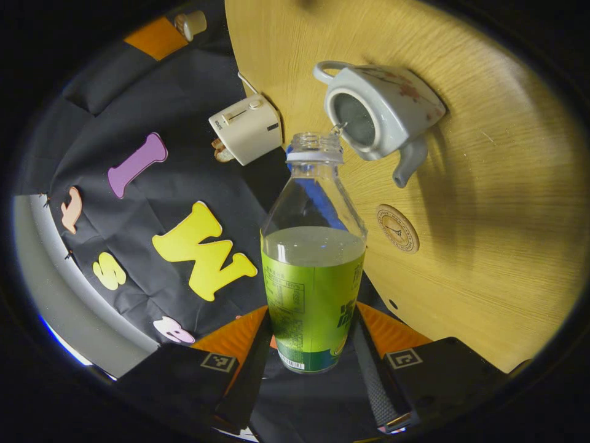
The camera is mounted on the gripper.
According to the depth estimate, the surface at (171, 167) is 57 centimeters from the camera.
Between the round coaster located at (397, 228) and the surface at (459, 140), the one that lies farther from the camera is the round coaster located at (397, 228).
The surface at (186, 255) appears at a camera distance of 60 centimeters.
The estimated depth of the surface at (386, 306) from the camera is 69 centimeters.
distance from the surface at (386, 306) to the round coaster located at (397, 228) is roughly 59 centimeters
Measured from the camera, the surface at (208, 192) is 58 centimeters away.
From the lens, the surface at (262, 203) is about 59 centimeters away.
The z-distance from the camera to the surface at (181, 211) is 58 centimeters.
